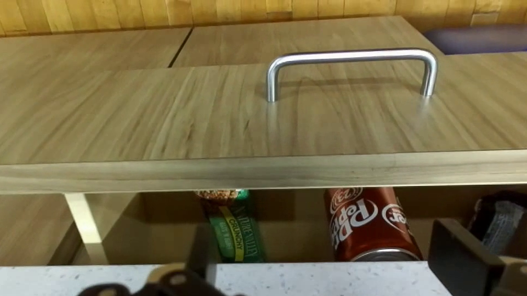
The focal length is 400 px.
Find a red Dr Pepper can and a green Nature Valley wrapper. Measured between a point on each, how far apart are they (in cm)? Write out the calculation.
Red Dr Pepper can: pixel (370, 225), depth: about 27.2 cm
Green Nature Valley wrapper: pixel (235, 233), depth: about 35.3 cm
Difference in the image plane: about 9.5 cm
Depth difference = 35.3 - 27.2 = 8.1 cm
Straight-line distance = sqrt(difference in the image plane^2 + depth difference^2) = sqrt(9.5^2 + 8.1^2) = 12.5 cm
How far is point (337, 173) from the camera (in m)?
0.21
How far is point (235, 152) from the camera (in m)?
0.21
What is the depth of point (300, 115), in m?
0.24
